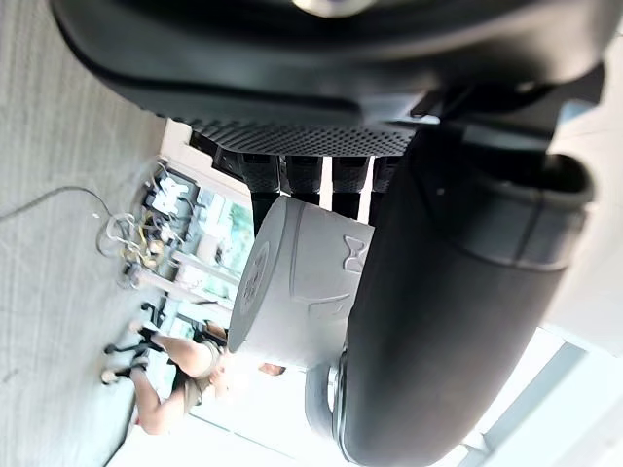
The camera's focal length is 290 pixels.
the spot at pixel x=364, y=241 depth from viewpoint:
11 centimeters
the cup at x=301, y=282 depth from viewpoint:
10 centimeters
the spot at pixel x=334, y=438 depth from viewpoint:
8 centimeters
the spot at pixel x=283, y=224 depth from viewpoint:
11 centimeters
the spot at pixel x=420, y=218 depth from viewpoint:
5 centimeters
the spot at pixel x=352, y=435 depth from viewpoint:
7 centimeters
